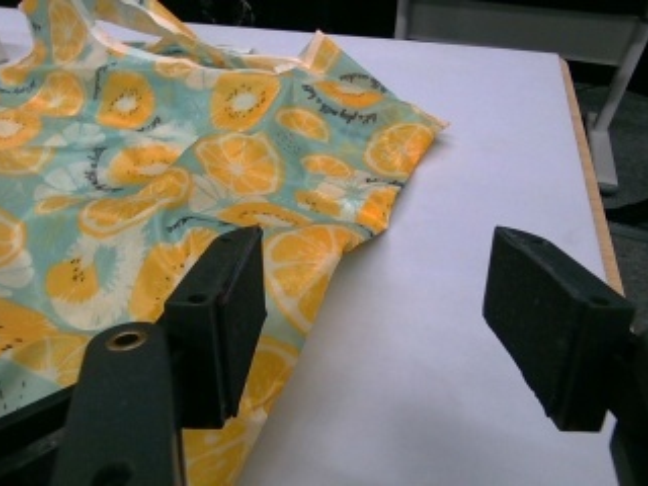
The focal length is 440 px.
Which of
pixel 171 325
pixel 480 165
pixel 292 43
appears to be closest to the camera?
pixel 171 325

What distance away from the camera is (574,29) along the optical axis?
138.5 cm

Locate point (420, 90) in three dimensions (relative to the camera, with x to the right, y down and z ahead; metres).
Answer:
(0.073, -0.116, 0.331)

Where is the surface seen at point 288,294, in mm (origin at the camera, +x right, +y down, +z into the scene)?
(-11, 16, 139)

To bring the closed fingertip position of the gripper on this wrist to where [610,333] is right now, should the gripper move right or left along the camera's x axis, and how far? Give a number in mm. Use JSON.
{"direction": "right", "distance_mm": 33}

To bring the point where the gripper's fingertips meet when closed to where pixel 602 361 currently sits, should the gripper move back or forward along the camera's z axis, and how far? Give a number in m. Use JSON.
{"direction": "back", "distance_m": 0.042}

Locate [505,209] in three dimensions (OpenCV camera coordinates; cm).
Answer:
(9.5, -1.7, 22.7)

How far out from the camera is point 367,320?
18.1cm

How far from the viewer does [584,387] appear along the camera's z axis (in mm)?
72

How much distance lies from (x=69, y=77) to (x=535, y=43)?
154.5cm

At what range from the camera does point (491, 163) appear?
25.8cm

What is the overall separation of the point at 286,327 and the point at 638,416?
0.302 feet

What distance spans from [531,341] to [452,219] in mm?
145

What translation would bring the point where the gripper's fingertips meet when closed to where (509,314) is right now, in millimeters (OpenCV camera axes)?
(27, 9, -20)

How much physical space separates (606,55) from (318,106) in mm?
1553

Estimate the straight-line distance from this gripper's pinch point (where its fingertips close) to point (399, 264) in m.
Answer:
0.093

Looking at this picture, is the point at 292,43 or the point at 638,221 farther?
the point at 638,221

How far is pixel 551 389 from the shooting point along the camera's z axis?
7.6cm

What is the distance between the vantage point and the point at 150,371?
0.200 feet

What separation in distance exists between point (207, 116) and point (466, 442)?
0.761 feet

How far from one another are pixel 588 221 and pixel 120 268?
21.7 centimetres

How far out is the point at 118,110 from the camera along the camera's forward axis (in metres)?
0.308

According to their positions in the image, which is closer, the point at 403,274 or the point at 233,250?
the point at 233,250

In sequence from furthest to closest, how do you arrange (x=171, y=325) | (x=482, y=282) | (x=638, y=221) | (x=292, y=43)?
(x=638, y=221) > (x=292, y=43) > (x=482, y=282) > (x=171, y=325)

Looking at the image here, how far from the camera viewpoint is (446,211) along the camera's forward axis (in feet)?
0.749

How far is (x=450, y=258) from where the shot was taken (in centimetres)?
20.4

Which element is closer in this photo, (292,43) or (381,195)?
(381,195)
